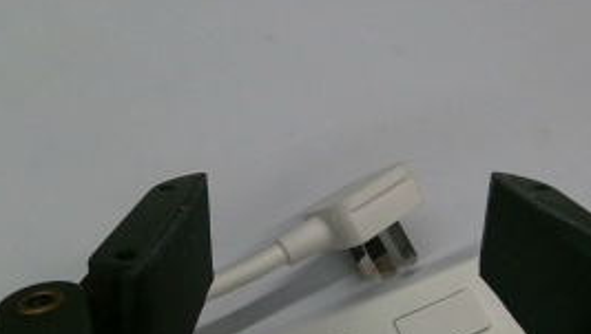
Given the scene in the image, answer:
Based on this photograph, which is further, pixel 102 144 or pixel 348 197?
pixel 102 144

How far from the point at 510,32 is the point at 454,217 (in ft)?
0.39

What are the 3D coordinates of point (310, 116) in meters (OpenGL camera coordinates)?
(0.007, 0.023, -0.220)

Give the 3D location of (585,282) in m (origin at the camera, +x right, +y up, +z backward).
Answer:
(0.049, -0.019, -0.077)

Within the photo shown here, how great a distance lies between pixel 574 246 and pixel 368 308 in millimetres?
79

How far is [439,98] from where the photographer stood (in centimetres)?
22.6

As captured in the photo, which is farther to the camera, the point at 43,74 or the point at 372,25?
the point at 372,25

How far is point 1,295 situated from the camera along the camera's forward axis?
0.17 metres

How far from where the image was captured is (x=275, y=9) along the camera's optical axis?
0.837 feet

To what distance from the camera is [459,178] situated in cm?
20.3

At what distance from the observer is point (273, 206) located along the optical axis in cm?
19.5

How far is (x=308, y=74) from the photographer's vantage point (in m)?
0.23

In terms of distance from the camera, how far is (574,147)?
0.21 m

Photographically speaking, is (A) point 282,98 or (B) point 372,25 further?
(B) point 372,25

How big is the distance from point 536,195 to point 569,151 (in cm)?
14.4

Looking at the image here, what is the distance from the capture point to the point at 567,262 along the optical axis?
0.08m

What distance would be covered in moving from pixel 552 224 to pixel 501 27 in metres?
0.20

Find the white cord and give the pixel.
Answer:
(249, 266)
